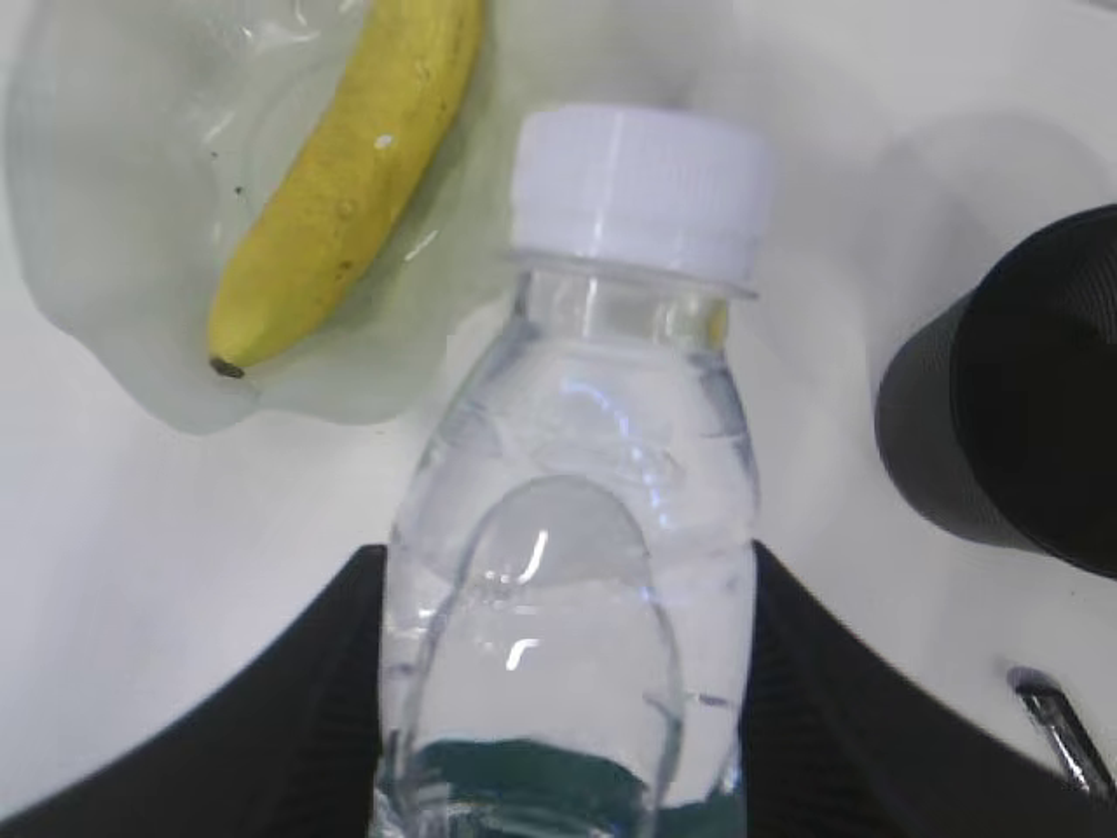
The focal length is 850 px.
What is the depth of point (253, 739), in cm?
7.3
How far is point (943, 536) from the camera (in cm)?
28.8
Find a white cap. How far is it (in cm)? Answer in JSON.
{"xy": [660, 191], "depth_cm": 9.9}
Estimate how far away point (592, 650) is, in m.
0.095
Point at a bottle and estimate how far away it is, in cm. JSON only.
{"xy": [590, 440], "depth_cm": 10.0}
